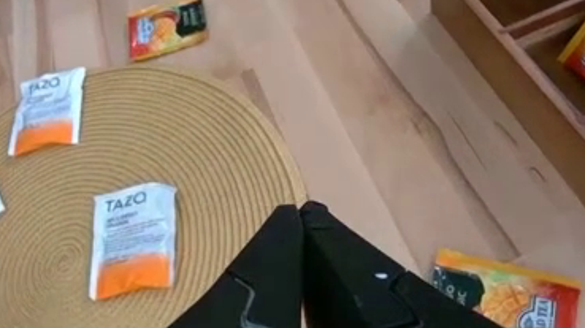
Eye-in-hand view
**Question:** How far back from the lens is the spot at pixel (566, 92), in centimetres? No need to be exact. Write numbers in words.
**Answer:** Thirty-five centimetres

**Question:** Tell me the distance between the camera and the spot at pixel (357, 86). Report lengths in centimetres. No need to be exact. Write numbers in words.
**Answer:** Thirty-nine centimetres

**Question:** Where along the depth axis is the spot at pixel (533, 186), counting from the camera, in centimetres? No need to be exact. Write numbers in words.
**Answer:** Thirty-three centimetres

